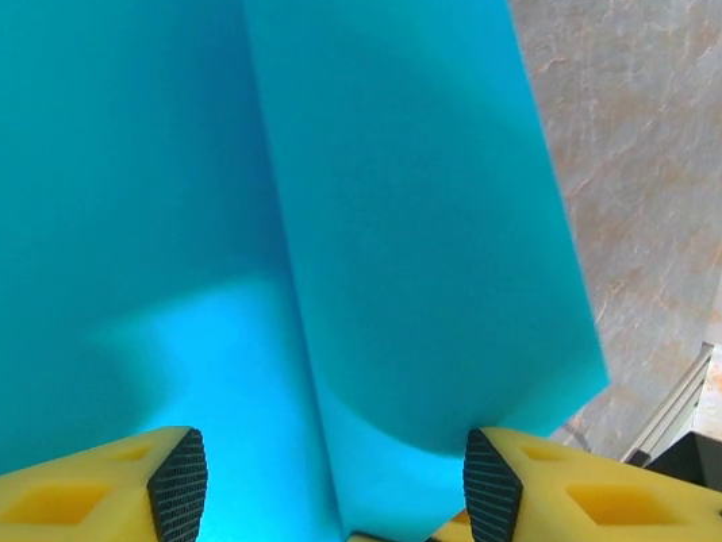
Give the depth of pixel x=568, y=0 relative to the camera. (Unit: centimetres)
17.4 centimetres.

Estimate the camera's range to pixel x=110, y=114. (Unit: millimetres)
79 millimetres.

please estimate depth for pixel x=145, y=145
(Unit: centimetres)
8.4 centimetres.

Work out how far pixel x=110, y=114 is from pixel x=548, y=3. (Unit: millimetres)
142 millimetres.

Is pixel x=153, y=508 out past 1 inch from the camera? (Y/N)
Y.

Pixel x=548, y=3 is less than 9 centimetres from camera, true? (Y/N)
N.

